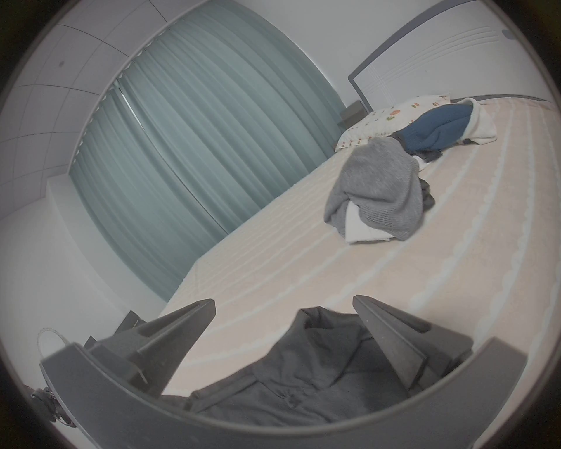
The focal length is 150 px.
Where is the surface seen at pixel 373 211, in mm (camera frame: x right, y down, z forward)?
(138, -20, 200)

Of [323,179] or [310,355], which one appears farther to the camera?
[323,179]

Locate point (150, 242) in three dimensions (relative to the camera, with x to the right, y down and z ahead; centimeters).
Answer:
(-155.8, 21.6, 146.7)

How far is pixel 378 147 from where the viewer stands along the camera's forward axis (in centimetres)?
22.8

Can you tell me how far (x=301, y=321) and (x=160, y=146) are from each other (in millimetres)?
1777

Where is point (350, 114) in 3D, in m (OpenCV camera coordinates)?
(0.628, -0.976, 1.079)

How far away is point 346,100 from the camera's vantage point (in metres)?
1.07

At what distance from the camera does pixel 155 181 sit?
1243 mm

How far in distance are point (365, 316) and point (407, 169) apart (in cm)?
22.7

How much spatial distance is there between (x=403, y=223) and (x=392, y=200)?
1.43 inches

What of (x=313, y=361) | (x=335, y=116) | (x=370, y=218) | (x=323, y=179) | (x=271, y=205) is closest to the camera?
(x=313, y=361)

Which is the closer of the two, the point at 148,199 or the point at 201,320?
the point at 201,320

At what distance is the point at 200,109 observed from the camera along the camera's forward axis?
3.508 ft

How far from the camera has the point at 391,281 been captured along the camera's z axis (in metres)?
0.16

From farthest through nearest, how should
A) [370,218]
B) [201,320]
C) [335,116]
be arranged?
[335,116] > [370,218] > [201,320]

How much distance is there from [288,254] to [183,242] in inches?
61.60

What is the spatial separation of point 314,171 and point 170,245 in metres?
1.69

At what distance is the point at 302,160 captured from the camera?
1.30m

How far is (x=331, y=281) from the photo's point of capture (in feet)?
0.74

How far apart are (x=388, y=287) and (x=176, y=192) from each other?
168.0cm

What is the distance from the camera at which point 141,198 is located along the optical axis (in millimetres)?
1279

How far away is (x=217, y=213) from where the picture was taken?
1.41 m

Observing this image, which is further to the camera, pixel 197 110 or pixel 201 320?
pixel 197 110
